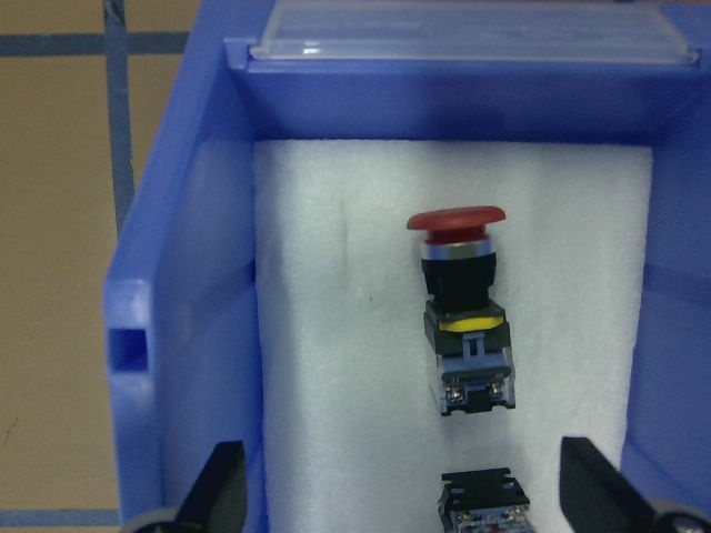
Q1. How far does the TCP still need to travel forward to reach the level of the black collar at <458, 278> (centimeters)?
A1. 4.3 cm forward.

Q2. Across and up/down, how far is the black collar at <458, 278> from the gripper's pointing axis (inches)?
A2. It's 1.0 in right and 1.9 in up in the gripper's frame.

